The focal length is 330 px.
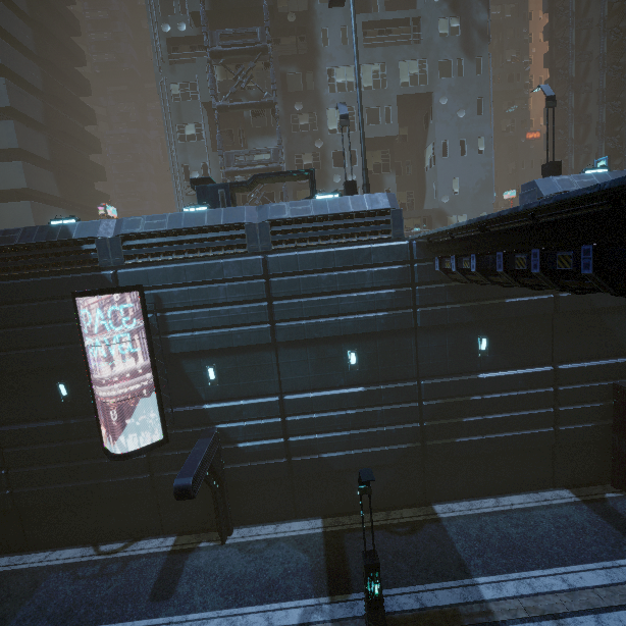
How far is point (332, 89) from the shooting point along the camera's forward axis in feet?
84.2

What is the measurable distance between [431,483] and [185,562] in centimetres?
1099

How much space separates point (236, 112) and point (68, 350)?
867 inches

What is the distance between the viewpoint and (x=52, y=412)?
543 inches

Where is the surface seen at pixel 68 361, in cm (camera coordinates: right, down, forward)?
(-999, 198, 1331)

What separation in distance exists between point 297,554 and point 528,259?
44.2ft

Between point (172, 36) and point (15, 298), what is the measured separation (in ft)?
77.2

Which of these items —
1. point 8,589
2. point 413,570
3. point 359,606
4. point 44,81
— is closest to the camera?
point 359,606

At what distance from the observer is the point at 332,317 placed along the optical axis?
13617mm

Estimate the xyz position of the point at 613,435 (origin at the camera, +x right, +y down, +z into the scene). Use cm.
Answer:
(1344, 550, 1475)

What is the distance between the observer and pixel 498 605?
10.6 meters

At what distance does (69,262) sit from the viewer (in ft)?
43.8

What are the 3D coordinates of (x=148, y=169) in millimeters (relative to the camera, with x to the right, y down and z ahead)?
(-27238, -23706, 53574)

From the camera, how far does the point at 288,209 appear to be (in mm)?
13531

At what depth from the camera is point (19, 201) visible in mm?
26265

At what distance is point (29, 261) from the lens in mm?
13026

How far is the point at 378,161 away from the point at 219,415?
2423cm

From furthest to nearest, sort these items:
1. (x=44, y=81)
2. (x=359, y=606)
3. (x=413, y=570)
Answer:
(x=44, y=81), (x=413, y=570), (x=359, y=606)

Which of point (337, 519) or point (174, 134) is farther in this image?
point (174, 134)

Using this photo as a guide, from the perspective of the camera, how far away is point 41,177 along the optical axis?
27.0m

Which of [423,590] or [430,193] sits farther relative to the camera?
[430,193]

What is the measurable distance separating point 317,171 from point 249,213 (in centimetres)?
1496
